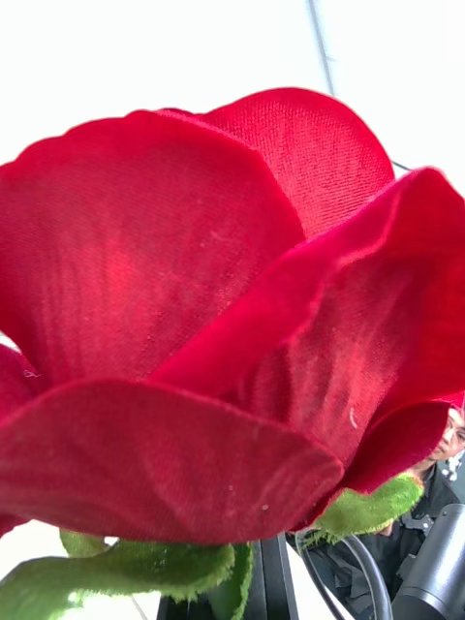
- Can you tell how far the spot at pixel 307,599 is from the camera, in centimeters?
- about 65.4 cm
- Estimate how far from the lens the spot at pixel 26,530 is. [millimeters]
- about 501 mm
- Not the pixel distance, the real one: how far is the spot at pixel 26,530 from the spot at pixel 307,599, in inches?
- about 19.0 in
